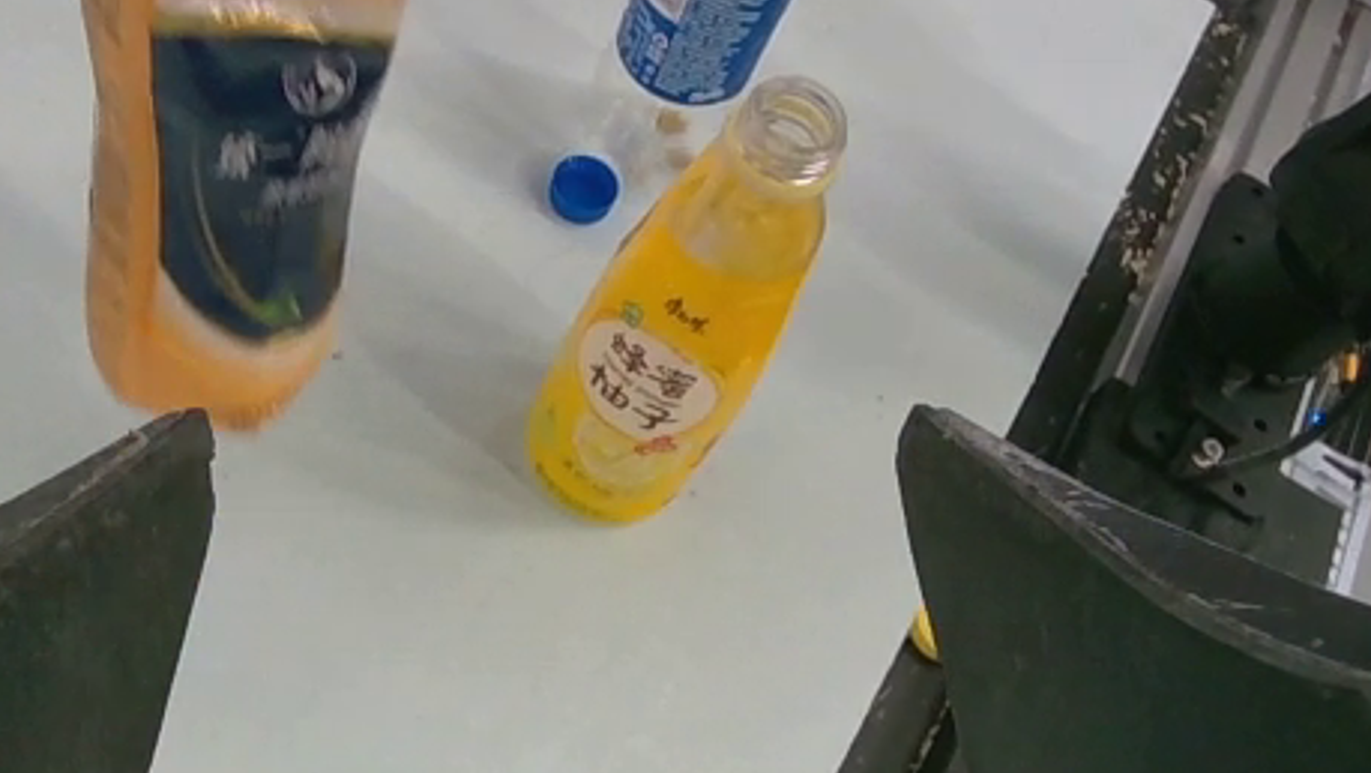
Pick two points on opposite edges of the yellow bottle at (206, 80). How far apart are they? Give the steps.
Physical span ≈ 5.8 cm
Endpoints: (95, 68), (375, 100)
Span in pixels = √((375 − 95)² + (100 − 68)²) = 282 px
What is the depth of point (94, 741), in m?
0.112
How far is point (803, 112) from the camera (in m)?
0.299
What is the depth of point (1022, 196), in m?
0.597
